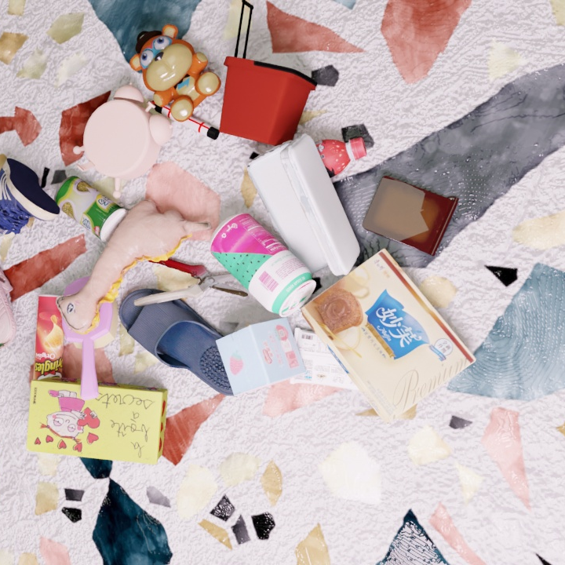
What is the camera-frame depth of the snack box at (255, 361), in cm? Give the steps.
Opposite edges: (224, 366), (296, 343)
True size across the line of sight ≈ 11.7 cm
Size in the image = sqrt((296 - 224)^2 + (366 - 343)^2) = 76 px
Focal length ≈ 720 px
Depth = focal length * true size / size in the image = 720 * 11.7 / 76 = 110.8 cm
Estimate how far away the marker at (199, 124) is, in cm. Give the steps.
Opposite edges: (147, 104), (219, 135)
True size across the line of sight ≈ 13.2 cm
Size in the image = sqrt((219 - 147)^2 + (135 - 104)^2) = 78 px
Depth = focal length * true size / size in the image = 720 * 13.2 / 78 = 121.8 cm
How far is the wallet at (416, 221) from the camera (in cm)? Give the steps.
Opposite edges: (372, 198), (447, 227)
True size across the line of sight ≈ 12.1 cm
Size in the image = sqrt((447 - 372)^2 + (227 - 198)^2) = 80 px
Depth = focal length * true size / size in the image = 720 * 12.1 / 80 = 108.9 cm
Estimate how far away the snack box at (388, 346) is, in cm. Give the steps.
Opposite edges: (343, 276), (431, 392)
True size across the line of sight ≈ 21.3 cm
Size in the image = sqrt((431 - 343)^2 + (392 - 276)^2) = 146 px
Depth = focal length * true size / size in the image = 720 * 21.3 / 146 = 105.0 cm
